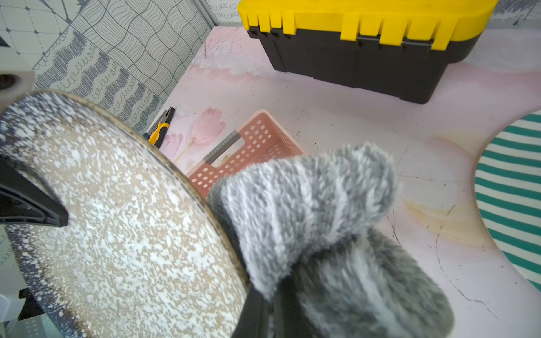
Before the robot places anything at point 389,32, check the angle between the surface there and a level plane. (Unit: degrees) 64 deg
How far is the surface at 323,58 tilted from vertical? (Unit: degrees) 7 deg
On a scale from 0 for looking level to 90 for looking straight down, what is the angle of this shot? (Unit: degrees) 59 deg
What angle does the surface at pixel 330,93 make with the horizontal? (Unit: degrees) 0 deg
